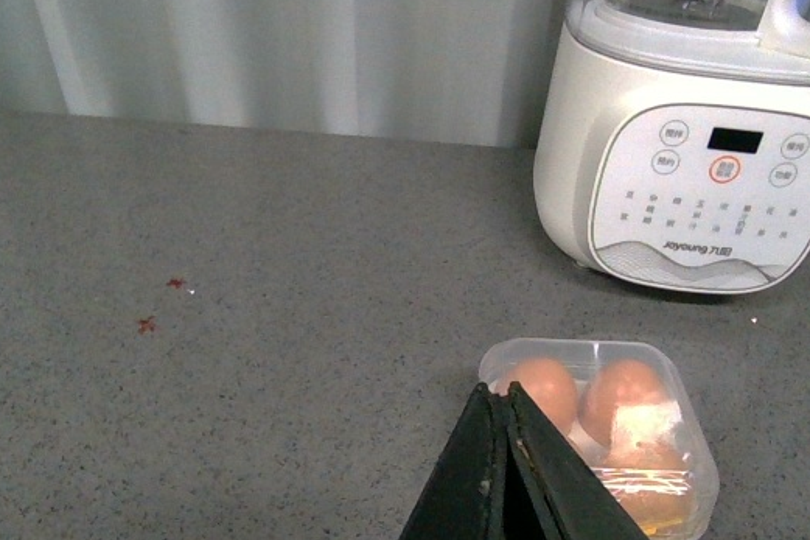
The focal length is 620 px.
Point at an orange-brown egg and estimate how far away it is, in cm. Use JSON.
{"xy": [549, 383], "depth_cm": 29.8}
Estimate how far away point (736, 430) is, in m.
0.358
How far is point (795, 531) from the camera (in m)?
0.302
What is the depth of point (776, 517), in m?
0.309
